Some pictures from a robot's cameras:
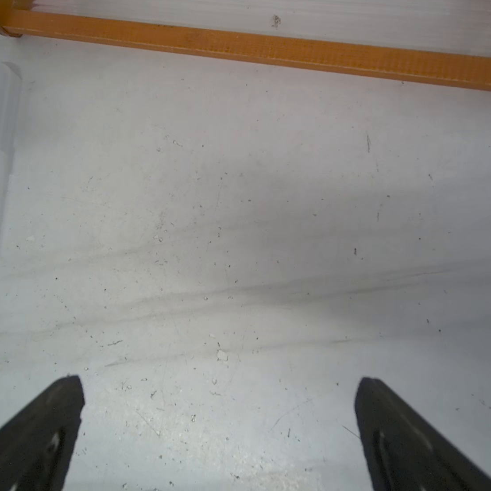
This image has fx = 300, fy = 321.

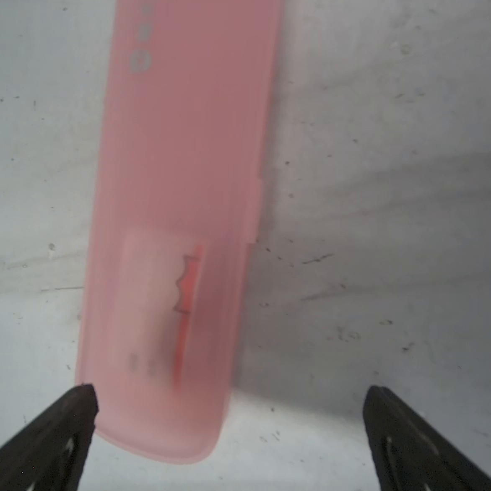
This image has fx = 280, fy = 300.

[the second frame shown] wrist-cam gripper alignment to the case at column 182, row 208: 2.3 cm left, 4.3 cm up
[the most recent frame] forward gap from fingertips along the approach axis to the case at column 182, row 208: 5.7 cm
